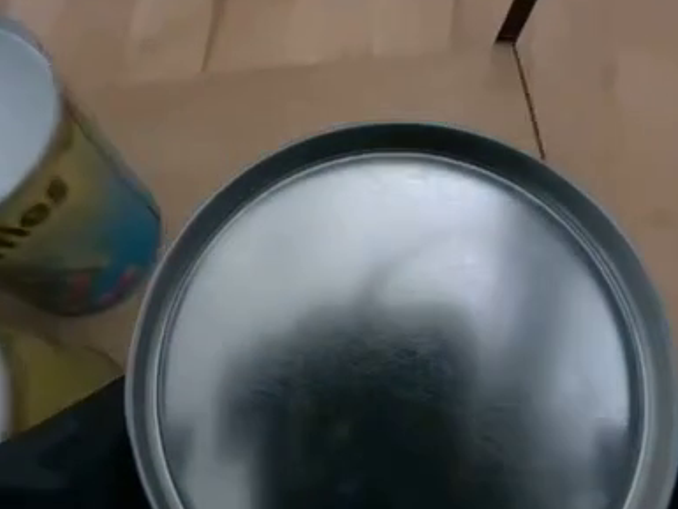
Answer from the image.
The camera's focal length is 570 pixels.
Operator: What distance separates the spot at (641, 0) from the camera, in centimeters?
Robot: About 34 cm
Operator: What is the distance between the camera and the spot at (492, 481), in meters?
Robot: About 0.07 m
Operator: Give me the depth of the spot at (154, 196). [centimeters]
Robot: About 25 cm
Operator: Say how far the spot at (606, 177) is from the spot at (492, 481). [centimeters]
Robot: About 27 cm
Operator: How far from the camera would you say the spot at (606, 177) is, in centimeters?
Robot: About 31 cm
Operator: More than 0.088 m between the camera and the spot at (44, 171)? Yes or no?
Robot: Yes
